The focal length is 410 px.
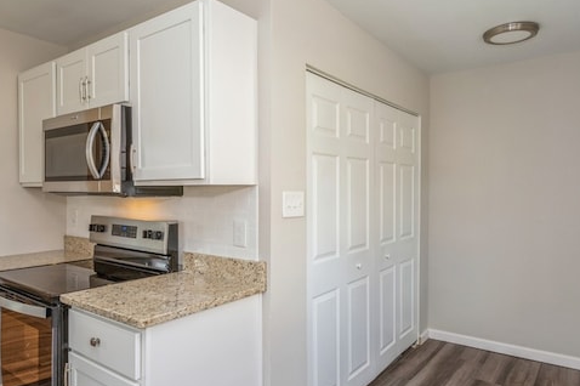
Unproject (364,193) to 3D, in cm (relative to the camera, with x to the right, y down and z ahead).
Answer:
(48, 0, 269)

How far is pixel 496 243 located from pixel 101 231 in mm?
2947

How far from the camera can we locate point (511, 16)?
2431 mm

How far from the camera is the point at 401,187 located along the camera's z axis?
3186 mm

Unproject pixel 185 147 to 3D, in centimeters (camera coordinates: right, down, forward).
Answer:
(-44, -19, 173)

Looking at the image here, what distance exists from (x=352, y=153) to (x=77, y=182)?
1572mm

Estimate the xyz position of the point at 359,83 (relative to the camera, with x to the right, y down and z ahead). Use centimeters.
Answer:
(43, -68, 255)

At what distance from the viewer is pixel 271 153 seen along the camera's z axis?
1.85 meters

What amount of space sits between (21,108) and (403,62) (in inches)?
106

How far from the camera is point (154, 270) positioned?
215 cm

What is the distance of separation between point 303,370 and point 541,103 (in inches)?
104

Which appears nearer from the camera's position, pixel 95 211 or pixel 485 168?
pixel 95 211

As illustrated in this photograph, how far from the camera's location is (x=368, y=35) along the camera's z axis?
2.65m

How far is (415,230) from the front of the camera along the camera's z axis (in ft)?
11.4

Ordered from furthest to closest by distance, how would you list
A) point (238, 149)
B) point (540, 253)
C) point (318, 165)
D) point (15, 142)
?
point (540, 253) > point (15, 142) > point (318, 165) > point (238, 149)

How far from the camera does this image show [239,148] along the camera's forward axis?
1.80m

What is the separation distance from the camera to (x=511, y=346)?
329 cm

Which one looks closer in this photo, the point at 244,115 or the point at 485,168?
the point at 244,115

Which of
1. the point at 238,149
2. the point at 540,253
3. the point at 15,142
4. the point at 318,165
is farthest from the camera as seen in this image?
the point at 540,253

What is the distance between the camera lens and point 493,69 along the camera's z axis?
11.0ft

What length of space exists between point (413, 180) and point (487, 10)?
1398mm

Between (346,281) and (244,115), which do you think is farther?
(346,281)

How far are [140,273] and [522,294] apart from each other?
2.85 metres
